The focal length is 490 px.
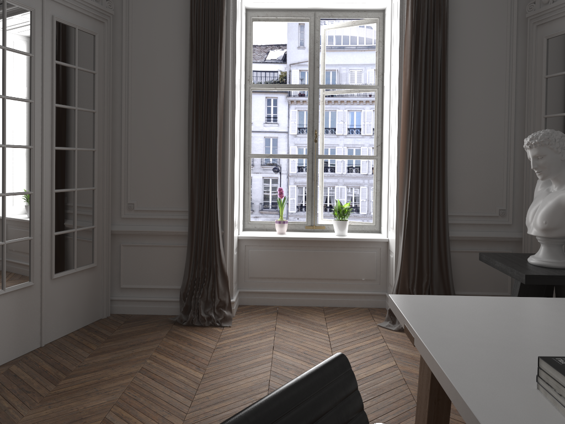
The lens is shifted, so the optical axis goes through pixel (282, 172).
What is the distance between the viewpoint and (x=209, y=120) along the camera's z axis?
4380mm

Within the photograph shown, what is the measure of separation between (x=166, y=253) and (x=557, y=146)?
3291 millimetres

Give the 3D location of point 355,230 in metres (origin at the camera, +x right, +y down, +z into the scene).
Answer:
(0.76, 0.61, 5.14)

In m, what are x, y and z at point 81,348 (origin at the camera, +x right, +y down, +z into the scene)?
(-1.51, 1.32, 3.66)

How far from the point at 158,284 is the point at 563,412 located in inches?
147

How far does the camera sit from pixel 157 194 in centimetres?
450

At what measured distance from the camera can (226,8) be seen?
4.41 metres

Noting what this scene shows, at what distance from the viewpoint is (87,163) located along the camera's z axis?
4.15m

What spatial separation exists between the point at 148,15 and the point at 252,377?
3232 mm

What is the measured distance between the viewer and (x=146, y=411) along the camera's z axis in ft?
9.05

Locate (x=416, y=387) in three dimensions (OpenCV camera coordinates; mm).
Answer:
(856, 1368, 3106)

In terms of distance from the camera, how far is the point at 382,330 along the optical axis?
415 centimetres

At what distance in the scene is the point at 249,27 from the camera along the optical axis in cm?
511

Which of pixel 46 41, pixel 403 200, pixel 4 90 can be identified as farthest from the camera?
pixel 403 200

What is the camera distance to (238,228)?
4.81 metres

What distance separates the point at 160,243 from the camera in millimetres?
4511

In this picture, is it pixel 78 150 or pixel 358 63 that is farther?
pixel 358 63

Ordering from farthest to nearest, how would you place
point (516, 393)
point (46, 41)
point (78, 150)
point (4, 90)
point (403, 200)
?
1. point (403, 200)
2. point (78, 150)
3. point (46, 41)
4. point (4, 90)
5. point (516, 393)

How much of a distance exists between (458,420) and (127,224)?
3.15 metres

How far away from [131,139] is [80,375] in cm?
208

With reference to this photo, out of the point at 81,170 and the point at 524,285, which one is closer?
the point at 524,285

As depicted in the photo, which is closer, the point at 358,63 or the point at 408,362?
the point at 408,362

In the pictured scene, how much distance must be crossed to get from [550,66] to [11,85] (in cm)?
419
